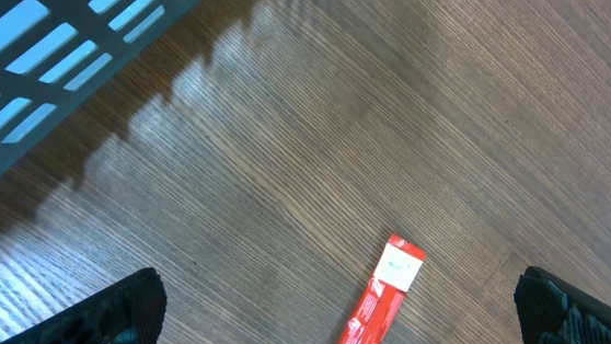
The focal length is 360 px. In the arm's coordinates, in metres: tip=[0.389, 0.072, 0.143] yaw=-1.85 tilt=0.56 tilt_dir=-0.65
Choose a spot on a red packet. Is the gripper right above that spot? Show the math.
Red packet: pixel (401, 260)
Spot straight below the gripper: (290, 223)
Offset right in the image ≈ 0.080 m
Offset up in the image ≈ -0.026 m
Image right, in the arm's axes = (cos(yaw), sin(yaw)) = (cos(-1.85), sin(-1.85)) = (-0.276, -0.961)
Image up, in the arm's axes = (-sin(yaw), cos(yaw)) = (0.961, -0.276)
Move = offset right · image right + offset up · image up = 0.080 · (-0.276, -0.961) + (-0.026) · (0.961, -0.276) = (-0.047, -0.070) m
Goal = tip + move = (0.389, 0.072) + (-0.047, -0.070) = (0.342, 0.002) m
Length of the move = √((-0.047)² + (-0.070)²) = 0.084 m
Lined up (within 0.02 m)? 0.084 ≥ 0.02, so no
